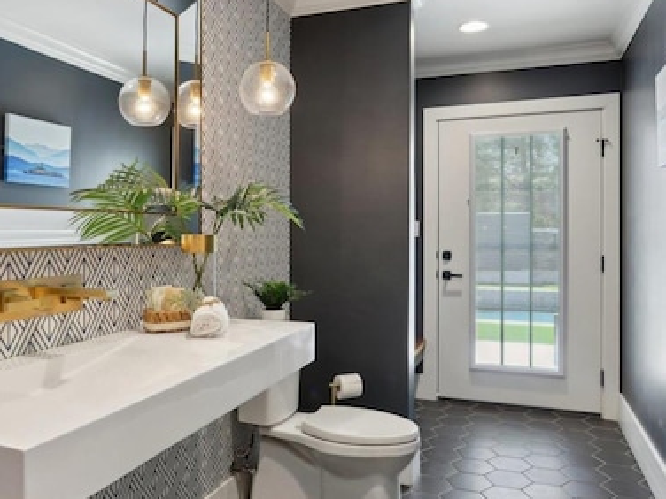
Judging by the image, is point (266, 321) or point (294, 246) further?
point (294, 246)

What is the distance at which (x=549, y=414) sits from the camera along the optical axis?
410cm

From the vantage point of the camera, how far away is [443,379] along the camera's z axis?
14.4 ft

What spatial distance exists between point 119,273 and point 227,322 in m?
0.38

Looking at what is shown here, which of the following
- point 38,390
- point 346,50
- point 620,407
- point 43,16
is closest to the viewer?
point 38,390

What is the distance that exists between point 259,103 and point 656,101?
1.95 m

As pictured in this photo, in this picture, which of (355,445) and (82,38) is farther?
(355,445)

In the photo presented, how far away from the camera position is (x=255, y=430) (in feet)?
9.10

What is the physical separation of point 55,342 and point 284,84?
45.5 inches

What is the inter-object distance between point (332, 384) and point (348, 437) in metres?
0.48

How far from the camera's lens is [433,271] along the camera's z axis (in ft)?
14.4

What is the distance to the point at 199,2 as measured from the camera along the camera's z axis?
7.25 feet

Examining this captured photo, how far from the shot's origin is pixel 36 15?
5.10 feet

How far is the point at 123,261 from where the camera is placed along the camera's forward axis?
189cm

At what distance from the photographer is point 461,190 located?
4.31 metres

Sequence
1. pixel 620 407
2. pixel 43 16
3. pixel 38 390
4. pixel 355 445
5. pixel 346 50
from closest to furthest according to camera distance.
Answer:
pixel 38 390 < pixel 43 16 < pixel 355 445 < pixel 346 50 < pixel 620 407

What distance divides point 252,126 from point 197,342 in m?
1.24

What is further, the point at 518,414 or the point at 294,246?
the point at 518,414

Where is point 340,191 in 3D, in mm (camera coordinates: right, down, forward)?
(35, -297, 3057)

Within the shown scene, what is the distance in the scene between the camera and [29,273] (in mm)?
1522

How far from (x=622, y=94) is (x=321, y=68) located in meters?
2.09

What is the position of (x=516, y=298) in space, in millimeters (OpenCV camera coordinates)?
(1262, 336, 4219)

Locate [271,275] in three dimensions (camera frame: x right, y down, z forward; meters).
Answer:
(-0.31, 0.13, 2.93)
